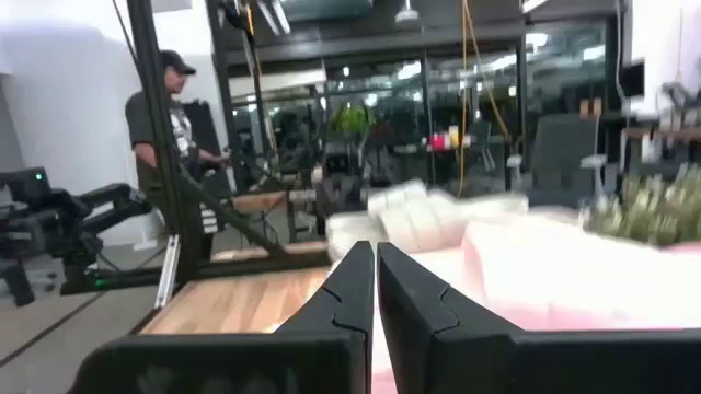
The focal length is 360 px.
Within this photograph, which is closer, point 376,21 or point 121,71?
point 121,71

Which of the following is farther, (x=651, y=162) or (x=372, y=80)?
(x=372, y=80)

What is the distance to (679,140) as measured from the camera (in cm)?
313.8

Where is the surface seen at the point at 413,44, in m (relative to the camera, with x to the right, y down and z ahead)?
(0.839, -1.945, 4.587)

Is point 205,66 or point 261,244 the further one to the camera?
point 205,66

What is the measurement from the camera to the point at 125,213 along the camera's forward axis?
923 millimetres

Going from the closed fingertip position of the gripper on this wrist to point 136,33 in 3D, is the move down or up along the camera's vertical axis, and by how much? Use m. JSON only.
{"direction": "up", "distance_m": 0.333}

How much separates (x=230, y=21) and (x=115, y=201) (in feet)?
5.548

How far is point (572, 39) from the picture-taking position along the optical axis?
4.302 meters

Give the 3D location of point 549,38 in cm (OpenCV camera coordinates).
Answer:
(247.1, -192.4, 435.1)

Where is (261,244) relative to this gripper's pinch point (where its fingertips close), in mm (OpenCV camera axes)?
(-201, 89, 672)

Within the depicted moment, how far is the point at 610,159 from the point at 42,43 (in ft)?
17.339

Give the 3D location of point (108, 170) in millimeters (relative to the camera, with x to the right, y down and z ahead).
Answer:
(-2080, -218, 3081)

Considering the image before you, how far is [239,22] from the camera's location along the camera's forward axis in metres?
2.244

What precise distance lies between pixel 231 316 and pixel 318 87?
177.07 inches

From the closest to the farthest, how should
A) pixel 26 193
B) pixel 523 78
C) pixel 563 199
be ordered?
pixel 26 193
pixel 563 199
pixel 523 78

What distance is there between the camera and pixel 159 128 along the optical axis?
720 millimetres

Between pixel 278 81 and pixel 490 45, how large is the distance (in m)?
2.781

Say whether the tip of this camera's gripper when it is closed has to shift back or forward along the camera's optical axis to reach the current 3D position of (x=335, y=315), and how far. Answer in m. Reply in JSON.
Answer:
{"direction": "back", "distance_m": 0.046}

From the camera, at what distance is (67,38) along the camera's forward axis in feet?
9.511

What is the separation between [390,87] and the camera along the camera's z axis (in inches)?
184.86

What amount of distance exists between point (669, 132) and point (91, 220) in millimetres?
4047

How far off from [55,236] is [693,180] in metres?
1.024

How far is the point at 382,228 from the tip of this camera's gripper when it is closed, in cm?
27.1

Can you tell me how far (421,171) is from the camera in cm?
482.1

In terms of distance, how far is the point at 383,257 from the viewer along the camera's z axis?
3.62 inches

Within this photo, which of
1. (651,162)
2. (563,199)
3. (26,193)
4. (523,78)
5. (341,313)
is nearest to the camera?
(341,313)
